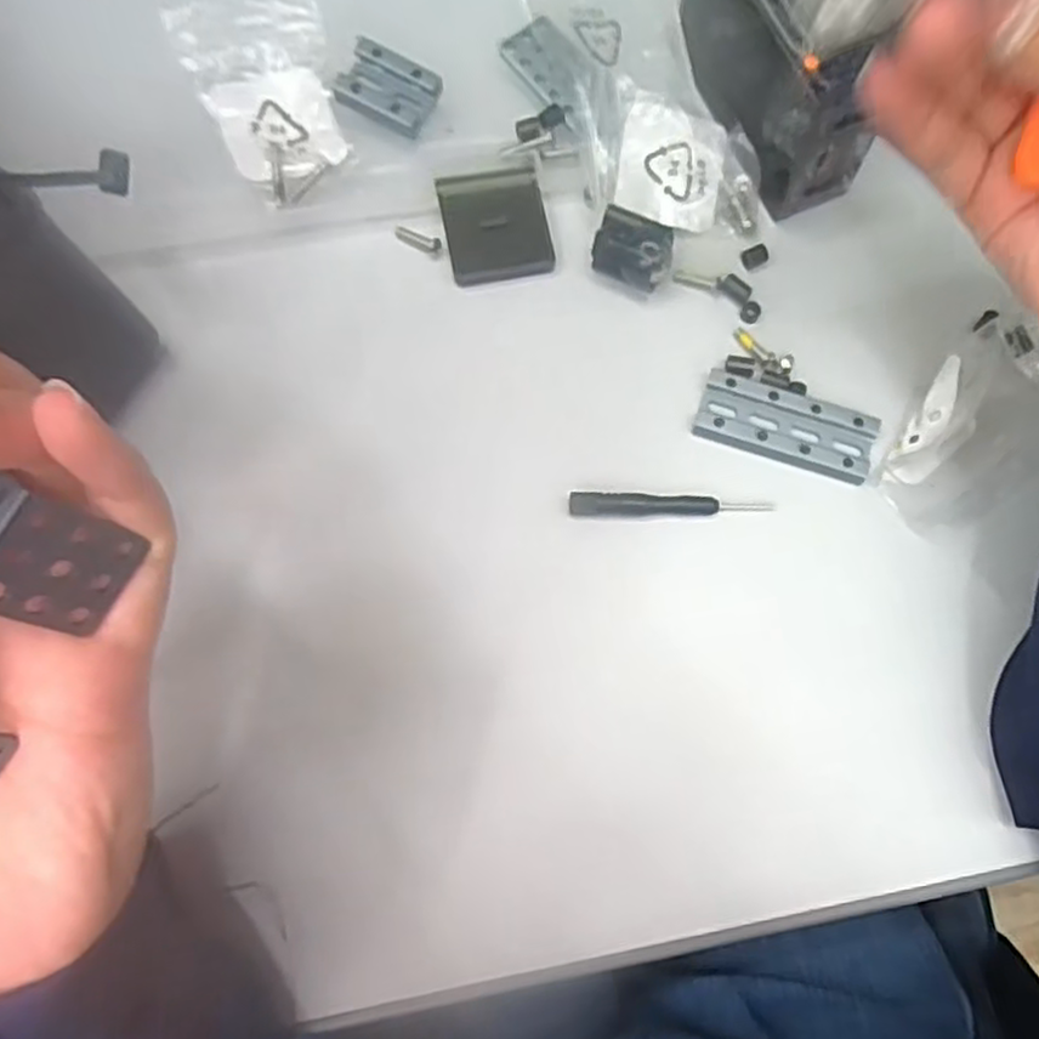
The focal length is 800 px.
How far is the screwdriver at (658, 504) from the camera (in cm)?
28.2
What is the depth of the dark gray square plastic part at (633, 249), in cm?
29.1
